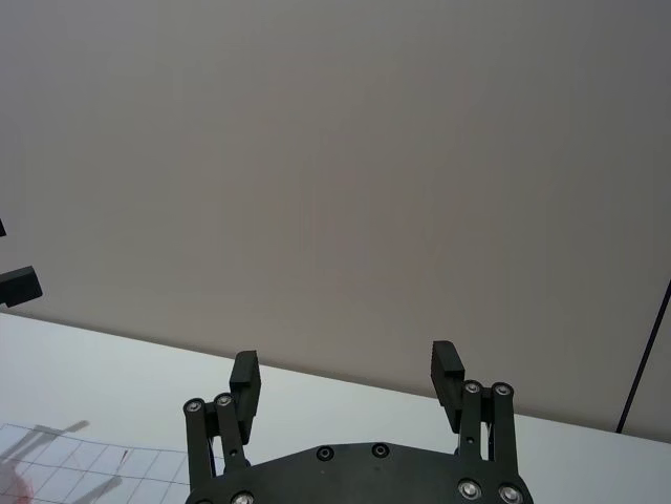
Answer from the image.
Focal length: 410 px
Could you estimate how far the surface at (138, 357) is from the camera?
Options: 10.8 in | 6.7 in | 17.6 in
17.6 in
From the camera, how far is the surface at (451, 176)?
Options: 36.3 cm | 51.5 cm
36.3 cm
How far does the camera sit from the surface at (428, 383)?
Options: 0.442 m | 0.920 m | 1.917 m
0.442 m
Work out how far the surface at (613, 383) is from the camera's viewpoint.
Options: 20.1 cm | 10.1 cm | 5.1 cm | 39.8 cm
39.8 cm
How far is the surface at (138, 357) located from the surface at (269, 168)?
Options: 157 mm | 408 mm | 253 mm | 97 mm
253 mm
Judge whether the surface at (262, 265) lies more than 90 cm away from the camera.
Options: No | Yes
No
